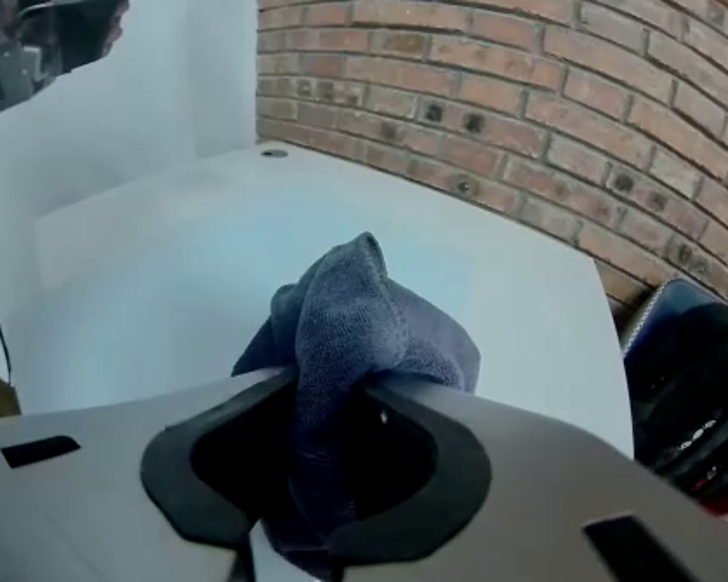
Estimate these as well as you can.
The cloth at (353, 322) lies at roughly 10 cm from the camera.
Going straight from point (291, 92) to the cloth at (353, 322) covers 68 cm.
In this image, the depth of point (277, 169) is roughly 48 cm.
The photo places point (278, 264) at a depth of 28 cm.
